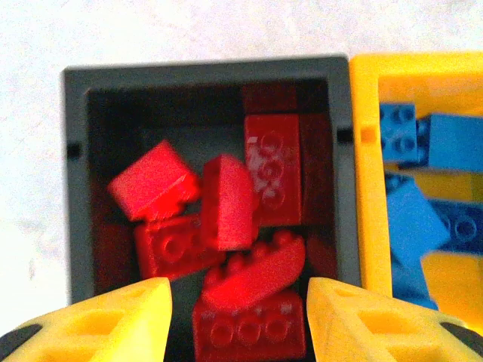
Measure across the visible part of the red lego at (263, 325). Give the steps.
Physical size ≈ 6.3 cm
Opposite edges: (193, 331), (303, 323)
Size in the image = √((303 − 193)² + (331 − 323)²) = 110 px
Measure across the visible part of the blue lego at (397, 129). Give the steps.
Physical size ≈ 3.2 cm
Opposite edges: (397, 103), (399, 161)
Size in the image = √((399 − 397)² + (161 − 103)²) = 58 px
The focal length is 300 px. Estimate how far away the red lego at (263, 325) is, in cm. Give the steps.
Depth = focal length × physical size / size in the image = 300 × 6.3 / 110 = 17.2 cm
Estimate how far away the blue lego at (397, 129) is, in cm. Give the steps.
Depth = focal length × physical size / size in the image = 300 × 3.2 / 58 = 16.6 cm
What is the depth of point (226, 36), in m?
0.203
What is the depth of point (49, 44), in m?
0.200
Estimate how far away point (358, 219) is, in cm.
12.3
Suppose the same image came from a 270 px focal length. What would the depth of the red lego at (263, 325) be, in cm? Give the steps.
Depth = focal length × physical size / size in the image = 270 × 6.3 / 110 = 15.5 cm
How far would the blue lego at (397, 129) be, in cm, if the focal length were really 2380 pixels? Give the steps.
Depth = focal length × physical size / size in the image = 2380 × 3.2 / 58 = 131.3 cm
